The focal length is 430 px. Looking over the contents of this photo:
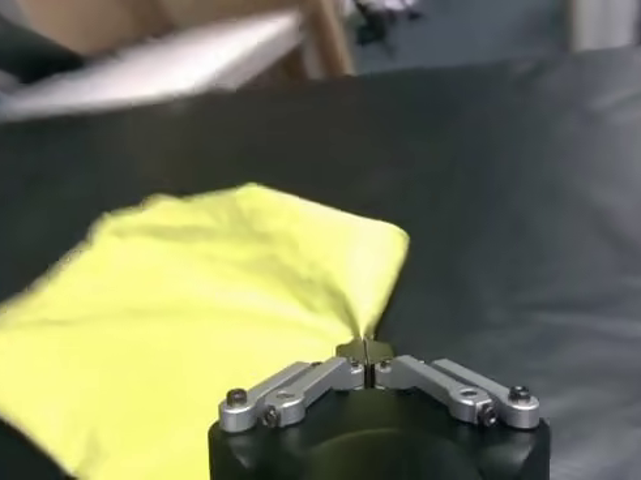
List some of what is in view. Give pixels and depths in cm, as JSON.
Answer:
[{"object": "cloth", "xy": [210, 313], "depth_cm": 28.5}]

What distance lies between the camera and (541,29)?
267.9cm

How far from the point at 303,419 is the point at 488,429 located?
63 millimetres

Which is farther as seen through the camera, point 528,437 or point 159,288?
point 159,288

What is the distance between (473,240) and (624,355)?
0.362 feet

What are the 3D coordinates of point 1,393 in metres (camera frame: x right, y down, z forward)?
(-0.194, 0.094, 0.269)

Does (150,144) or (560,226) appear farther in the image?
(150,144)

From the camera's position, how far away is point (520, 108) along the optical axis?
1.257ft

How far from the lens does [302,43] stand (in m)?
1.219

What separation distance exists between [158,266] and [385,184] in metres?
0.192

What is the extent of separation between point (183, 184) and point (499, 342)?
1.264 feet

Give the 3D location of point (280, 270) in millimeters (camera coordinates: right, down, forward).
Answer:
(-27, 21, 289)

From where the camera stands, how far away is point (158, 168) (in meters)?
0.548

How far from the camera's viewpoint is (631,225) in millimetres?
244

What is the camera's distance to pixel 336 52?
1.153 m

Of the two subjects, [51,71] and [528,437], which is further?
[51,71]

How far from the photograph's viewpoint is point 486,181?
1.050 ft

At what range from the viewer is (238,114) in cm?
61.0
